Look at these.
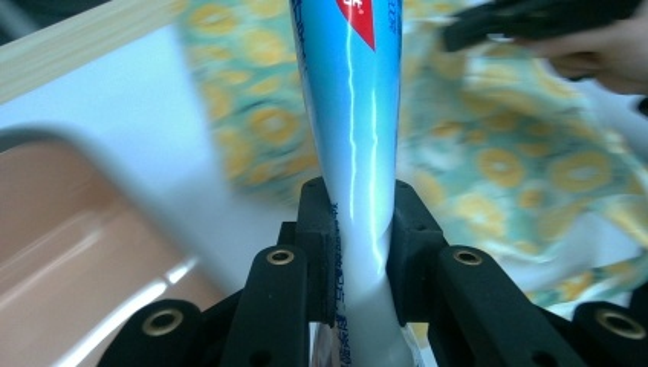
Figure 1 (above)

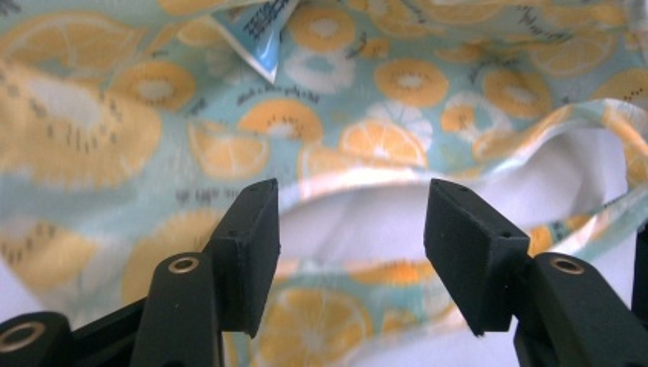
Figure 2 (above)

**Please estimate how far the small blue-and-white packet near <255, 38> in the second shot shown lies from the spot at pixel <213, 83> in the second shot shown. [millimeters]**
36

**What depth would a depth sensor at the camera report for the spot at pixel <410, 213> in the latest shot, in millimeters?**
172

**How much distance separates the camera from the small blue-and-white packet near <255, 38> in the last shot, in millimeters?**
191

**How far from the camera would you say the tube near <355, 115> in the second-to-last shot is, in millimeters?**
86

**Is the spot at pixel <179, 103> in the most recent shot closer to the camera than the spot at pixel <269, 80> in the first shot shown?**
Yes.

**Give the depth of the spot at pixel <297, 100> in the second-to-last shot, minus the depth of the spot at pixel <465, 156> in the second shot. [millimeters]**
132

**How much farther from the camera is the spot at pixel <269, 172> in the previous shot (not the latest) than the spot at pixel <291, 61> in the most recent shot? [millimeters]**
75

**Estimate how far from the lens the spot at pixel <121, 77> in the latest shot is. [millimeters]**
189

